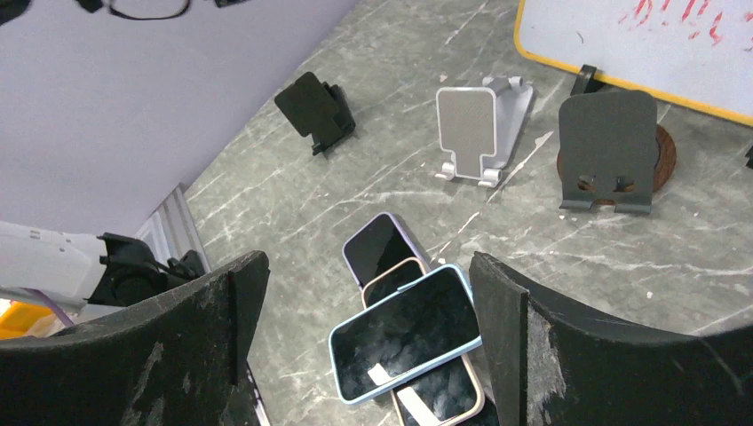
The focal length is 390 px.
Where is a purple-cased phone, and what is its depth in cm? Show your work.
Position in the image: (380, 246)
Endpoints: (350, 269), (407, 236)
Apparent size = sqrt((407 - 350)^2 + (269 - 236)^2) = 66 px
True size: about 7.7 cm
Depth = focal length * true size / apparent size = 390 * 7.7 / 66 = 45.5 cm
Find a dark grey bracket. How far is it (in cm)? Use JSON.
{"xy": [607, 120], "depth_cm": 29.8}
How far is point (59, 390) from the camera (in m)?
0.055
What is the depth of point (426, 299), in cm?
34.4
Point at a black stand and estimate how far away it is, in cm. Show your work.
Position in the image: (312, 104)
Endpoints: (296, 80), (340, 139)
Apparent size = sqrt((340 - 296)^2 + (139 - 80)^2) = 74 px
True size: about 9.9 cm
Depth = focal length * true size / apparent size = 390 * 9.9 / 74 = 52.2 cm
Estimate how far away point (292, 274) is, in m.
0.496
